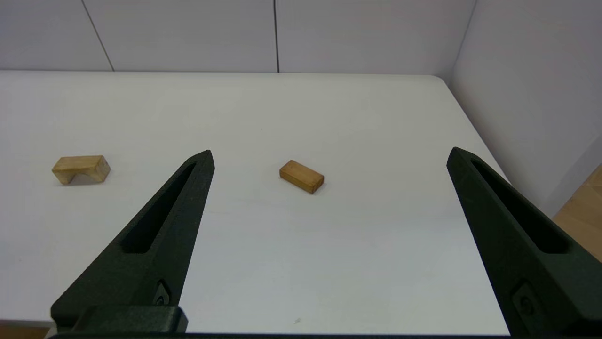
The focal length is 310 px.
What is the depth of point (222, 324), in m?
0.271
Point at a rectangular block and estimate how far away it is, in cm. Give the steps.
Pixel: (297, 174)
Edges: (282, 167), (320, 186)
Span in the image = sqrt((320 - 282)^2 + (186 - 167)^2) = 42 px
Real span ≈ 5.8 cm
Distance from the camera = focal length * real span / span in the image = 310 * 5.8 / 42 = 42.8 cm
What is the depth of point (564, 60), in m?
0.354
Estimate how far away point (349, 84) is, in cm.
63.2
